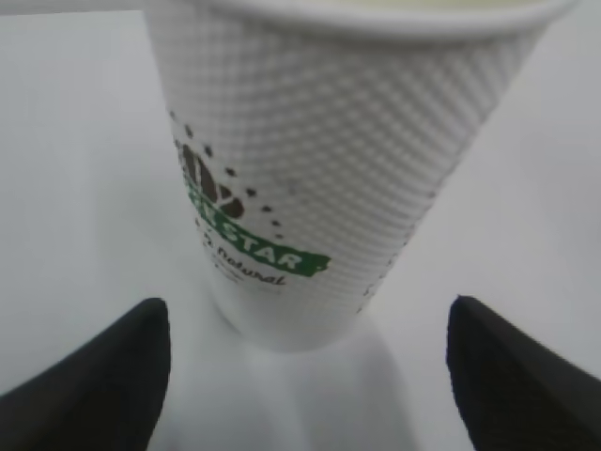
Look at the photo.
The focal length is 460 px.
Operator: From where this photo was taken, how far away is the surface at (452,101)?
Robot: 0.070 m
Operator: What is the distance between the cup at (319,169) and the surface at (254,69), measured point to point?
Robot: 0.021 m
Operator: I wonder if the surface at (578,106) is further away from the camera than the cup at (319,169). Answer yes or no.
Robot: Yes
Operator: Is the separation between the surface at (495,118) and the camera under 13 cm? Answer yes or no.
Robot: No
